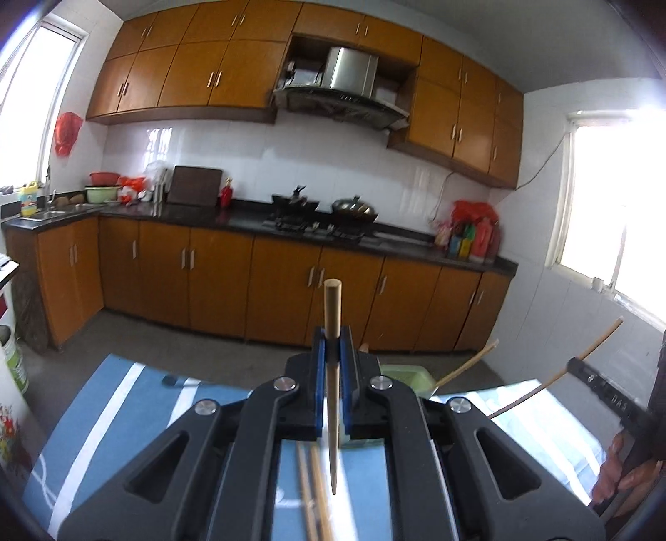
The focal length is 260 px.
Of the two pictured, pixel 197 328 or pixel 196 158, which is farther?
pixel 196 158

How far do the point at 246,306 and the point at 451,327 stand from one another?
1429 mm

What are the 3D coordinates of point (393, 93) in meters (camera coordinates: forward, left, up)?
(1.648, -0.493, 1.427)

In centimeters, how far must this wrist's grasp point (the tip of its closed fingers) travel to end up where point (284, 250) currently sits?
126.7

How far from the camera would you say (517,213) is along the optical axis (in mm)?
1661

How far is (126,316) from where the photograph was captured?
1.372 metres

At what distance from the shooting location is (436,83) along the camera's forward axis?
1325 mm

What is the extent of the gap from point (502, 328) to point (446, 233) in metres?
0.919

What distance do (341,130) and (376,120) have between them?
1.023 feet

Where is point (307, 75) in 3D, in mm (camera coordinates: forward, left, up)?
(1514, 190, 1492)

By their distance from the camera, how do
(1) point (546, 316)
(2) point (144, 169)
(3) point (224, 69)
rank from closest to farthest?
1. (3) point (224, 69)
2. (1) point (546, 316)
3. (2) point (144, 169)

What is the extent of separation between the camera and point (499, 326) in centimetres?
172.0

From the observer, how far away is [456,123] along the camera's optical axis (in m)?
1.440

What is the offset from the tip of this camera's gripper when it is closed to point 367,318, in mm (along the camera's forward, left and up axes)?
(1451, -219, -262)

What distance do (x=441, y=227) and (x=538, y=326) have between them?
113.3 cm

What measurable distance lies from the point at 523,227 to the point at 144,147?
313.2cm

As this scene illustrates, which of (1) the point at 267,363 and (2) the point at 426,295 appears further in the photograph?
(2) the point at 426,295

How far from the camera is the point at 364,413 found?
2.70 inches

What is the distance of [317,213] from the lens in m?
1.781

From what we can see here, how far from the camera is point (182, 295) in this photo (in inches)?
53.36

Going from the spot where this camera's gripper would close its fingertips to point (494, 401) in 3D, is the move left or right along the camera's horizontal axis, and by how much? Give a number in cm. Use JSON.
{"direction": "right", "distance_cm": 42.6}

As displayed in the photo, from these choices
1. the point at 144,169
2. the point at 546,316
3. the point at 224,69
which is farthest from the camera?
the point at 144,169

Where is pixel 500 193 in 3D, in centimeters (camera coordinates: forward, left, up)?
(186.2, -151.2, 70.6)

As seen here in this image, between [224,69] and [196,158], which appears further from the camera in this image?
[196,158]

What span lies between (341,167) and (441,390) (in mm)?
1706

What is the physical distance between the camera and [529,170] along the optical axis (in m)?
1.495

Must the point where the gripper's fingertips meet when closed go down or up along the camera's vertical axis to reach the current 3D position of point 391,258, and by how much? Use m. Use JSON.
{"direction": "up", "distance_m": 0.114}
